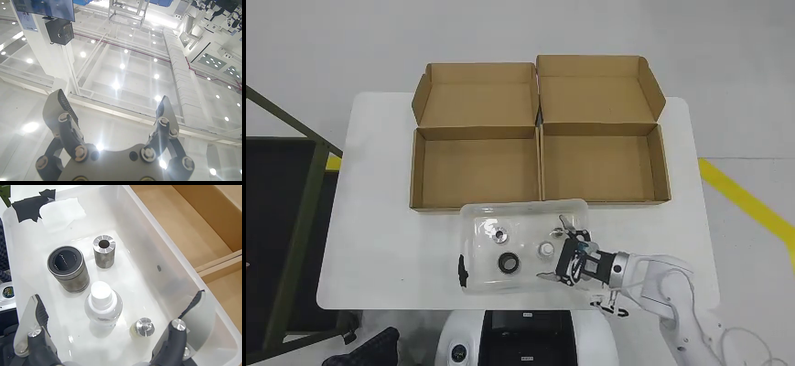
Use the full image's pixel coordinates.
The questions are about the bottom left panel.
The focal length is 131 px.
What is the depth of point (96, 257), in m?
0.231
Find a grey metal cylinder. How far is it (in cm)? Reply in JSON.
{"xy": [104, 253], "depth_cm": 21.1}
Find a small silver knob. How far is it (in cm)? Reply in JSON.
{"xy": [143, 327], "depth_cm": 17.1}
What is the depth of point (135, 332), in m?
0.187
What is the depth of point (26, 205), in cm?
19.0
